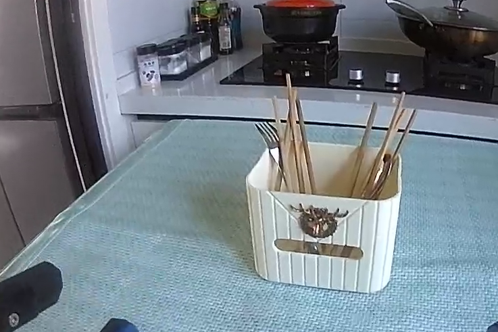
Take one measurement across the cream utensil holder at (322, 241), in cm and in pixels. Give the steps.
Actual span ≈ 15.5 cm
Edge pixels: (248, 208), (397, 222)
Span in the image = √((397 − 248)² + (222 − 208)²) = 150 px
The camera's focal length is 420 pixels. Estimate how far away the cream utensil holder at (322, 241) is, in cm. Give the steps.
Depth = focal length × actual span ÷ span in the image = 420 × 15.5 ÷ 150 = 43.4 cm
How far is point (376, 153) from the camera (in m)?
0.503
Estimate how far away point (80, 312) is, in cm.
42.8
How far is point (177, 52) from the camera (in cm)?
102.3
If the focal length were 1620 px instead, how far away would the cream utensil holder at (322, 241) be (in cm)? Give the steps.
Depth = focal length × actual span ÷ span in the image = 1620 × 15.5 ÷ 150 = 167.4 cm
